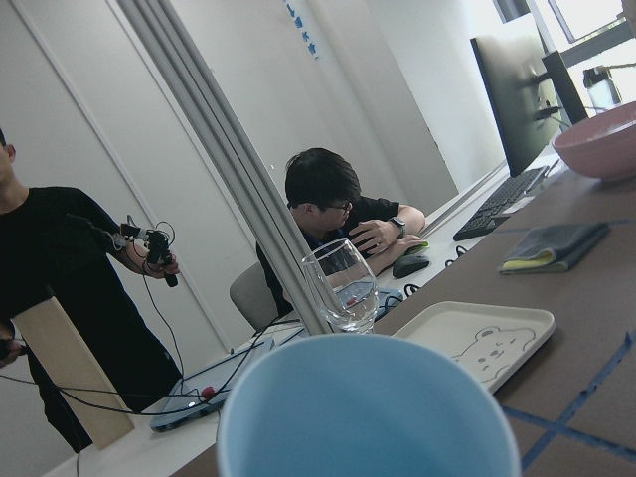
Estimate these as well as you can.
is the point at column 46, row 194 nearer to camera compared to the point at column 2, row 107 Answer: yes
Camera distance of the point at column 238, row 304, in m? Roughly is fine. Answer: 1.7
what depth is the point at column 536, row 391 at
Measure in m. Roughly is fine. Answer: 0.5
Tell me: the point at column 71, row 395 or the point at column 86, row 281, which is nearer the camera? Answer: point at column 71, row 395
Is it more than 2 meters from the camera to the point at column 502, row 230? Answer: no
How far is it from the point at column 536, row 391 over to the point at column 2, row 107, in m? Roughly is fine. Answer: 2.5
